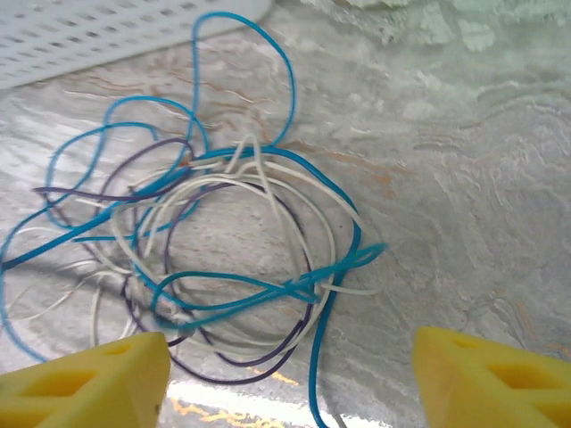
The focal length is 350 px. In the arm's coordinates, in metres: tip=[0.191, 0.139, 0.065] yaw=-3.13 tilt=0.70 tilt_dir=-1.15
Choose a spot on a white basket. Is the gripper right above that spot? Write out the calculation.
White basket: at (50, 37)
Spot straight below the gripper: (331, 323)
Offset right in the picture ~ -0.122 m
Offset up in the picture ~ 0.133 m
Picture right, in the arm's axes = (cos(yaw), sin(yaw)) = (cos(-3.13), sin(-3.13)) = (-1.000, -0.012)
Picture up, in the arm's axes = (-sin(yaw), cos(yaw)) = (0.012, -1.000)
Move = offset right * picture right + offset up * picture up = -0.122 * (-1.000, -0.012) + 0.133 * (0.012, -1.000) = (0.124, -0.132) m
Target = tip + move = (0.191, 0.139) + (0.124, -0.132) = (0.315, 0.007) m
Length of the move = sqrt(0.124**2 + (-0.132)**2) = 0.181 m
Lined up (within 0.02 m)? 0.181 >= 0.02, so no
